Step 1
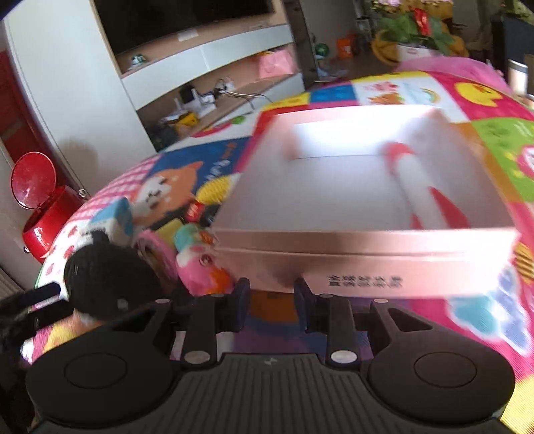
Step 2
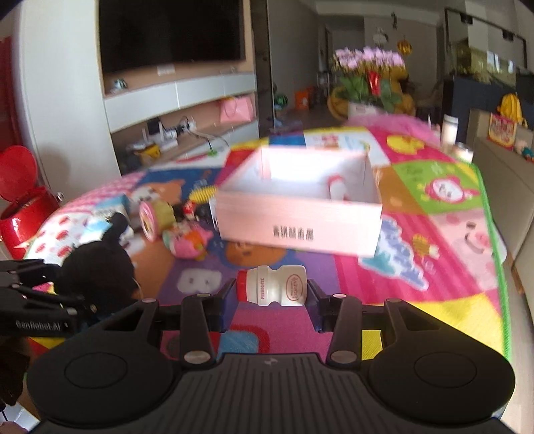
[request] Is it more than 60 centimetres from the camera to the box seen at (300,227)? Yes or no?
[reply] no
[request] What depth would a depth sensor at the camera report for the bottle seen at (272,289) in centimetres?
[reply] 12.1
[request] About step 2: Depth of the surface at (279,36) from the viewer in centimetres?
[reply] 305.0
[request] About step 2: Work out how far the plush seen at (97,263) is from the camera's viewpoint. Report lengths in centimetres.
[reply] 17.3
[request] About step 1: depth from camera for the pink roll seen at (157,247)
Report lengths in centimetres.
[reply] 21.3
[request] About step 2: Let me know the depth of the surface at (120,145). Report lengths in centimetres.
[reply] 136.8
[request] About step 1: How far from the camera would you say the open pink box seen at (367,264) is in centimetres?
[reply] 13.1
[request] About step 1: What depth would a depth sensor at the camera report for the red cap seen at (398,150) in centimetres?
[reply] 23.5
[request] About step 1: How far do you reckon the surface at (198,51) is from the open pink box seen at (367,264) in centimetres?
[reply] 158.6
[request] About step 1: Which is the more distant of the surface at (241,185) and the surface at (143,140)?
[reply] surface at (143,140)
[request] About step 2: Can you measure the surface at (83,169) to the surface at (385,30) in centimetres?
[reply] 578.5
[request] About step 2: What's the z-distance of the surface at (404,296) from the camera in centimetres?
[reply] 22.9
